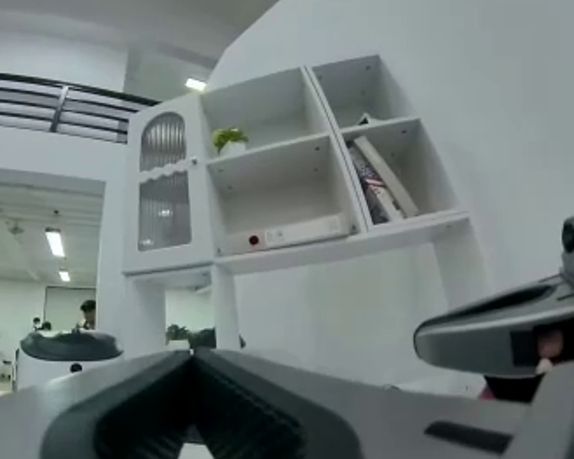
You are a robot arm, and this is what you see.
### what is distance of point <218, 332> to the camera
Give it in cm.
Close to 63.8 centimetres.

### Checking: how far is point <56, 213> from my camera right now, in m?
2.493 metres from the camera.

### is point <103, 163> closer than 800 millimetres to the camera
No

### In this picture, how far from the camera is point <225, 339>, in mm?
Somewhere near 676 millimetres.

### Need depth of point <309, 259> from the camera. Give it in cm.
Looks like 81.8 centimetres.

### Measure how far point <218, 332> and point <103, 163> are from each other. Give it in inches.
approx 85.1 inches

